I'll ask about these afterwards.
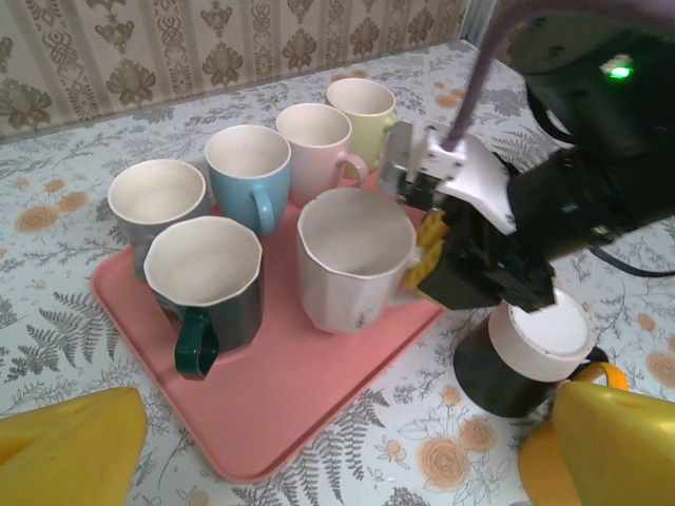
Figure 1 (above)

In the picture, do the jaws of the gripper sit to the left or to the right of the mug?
Right

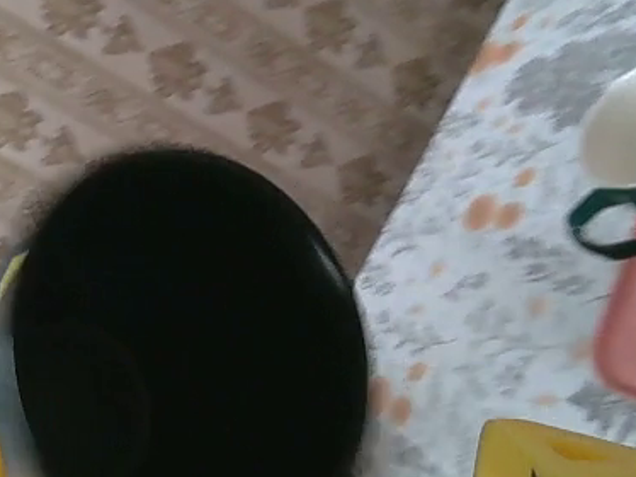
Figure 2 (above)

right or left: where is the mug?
Left

